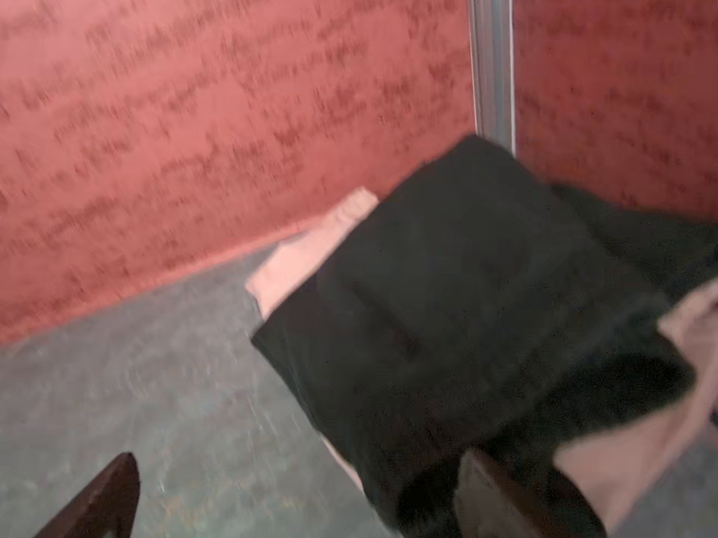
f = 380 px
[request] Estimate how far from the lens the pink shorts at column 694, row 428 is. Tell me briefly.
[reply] I'd say 266 mm.
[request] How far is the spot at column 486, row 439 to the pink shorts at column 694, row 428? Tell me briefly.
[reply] They're about 146 mm apart.
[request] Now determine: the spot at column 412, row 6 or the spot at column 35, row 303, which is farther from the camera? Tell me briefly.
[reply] The spot at column 35, row 303 is farther.
